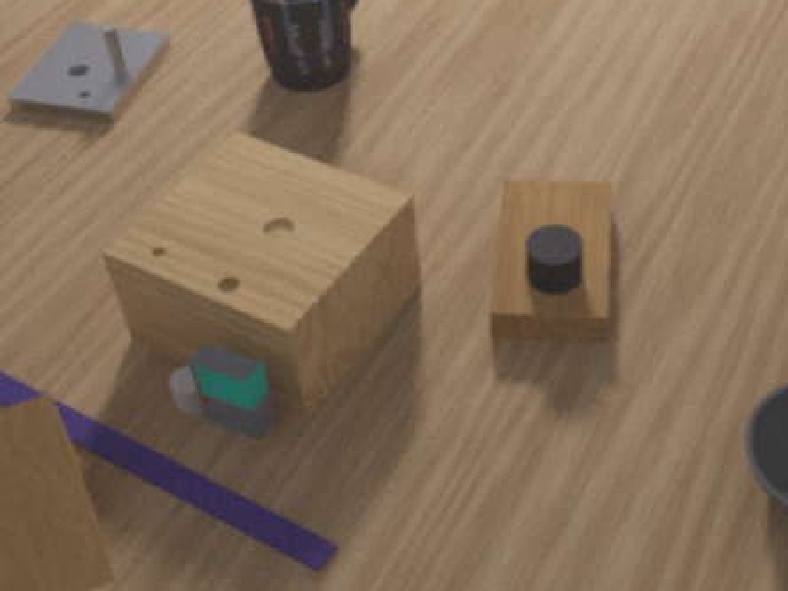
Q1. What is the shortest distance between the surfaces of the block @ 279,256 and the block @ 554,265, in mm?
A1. around 48 mm

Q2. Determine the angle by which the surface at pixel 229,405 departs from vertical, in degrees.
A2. around 0°

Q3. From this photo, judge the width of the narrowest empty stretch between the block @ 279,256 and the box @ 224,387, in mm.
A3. around 9 mm

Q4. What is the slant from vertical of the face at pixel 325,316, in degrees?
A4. around 0°

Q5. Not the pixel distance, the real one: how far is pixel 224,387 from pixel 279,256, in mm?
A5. around 81 mm

